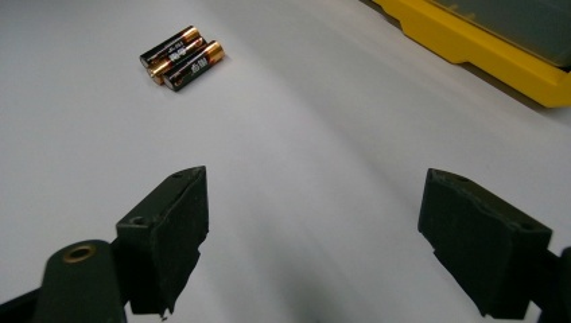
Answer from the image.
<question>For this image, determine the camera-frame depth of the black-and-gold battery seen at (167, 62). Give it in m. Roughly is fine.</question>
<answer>0.21 meters.</answer>
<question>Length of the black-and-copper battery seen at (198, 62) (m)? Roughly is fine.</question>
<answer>0.05 meters.</answer>
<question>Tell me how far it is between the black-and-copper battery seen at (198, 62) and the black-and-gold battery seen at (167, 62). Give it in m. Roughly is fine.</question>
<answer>0.02 meters.</answer>
